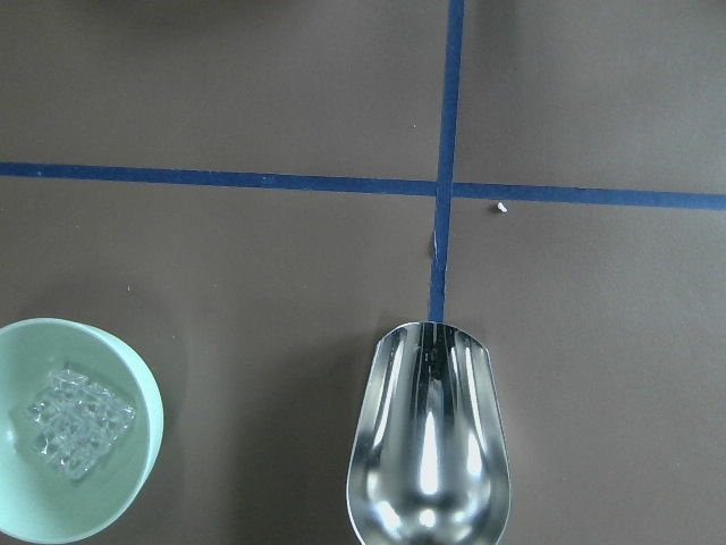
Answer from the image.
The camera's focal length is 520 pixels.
1. what's the real distance the empty metal scoop at (429, 444) to the spot at pixel (386, 279)
Measure in mm. Leave out the unit.
109
2. Looking at this photo, what's the depth of the spot at pixel (540, 444) (mm)? Leave out the unit.
346
3. distance from camera to the empty metal scoop at (429, 444) (mm)? Leave out the unit.
325
4. What distance is the spot at pixel (386, 279) from the camera at (mm)? Leave out the unit.
354
